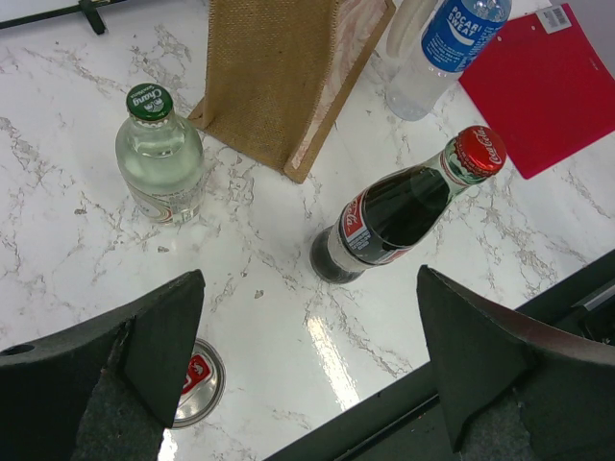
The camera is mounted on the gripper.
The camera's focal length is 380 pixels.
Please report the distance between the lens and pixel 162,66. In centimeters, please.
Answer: The depth of pixel 162,66 is 43.0 centimeters.
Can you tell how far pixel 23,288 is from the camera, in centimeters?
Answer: Pixel 23,288 appears at a camera distance of 32.9 centimeters.
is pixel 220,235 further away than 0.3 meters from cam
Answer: Yes.
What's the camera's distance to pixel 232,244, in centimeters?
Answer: Pixel 232,244 has a depth from the camera of 38.8 centimeters.
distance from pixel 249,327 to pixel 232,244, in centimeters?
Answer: Going straight from pixel 249,327 to pixel 232,244 covers 8.6 centimeters.
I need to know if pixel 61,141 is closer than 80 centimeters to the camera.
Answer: Yes.
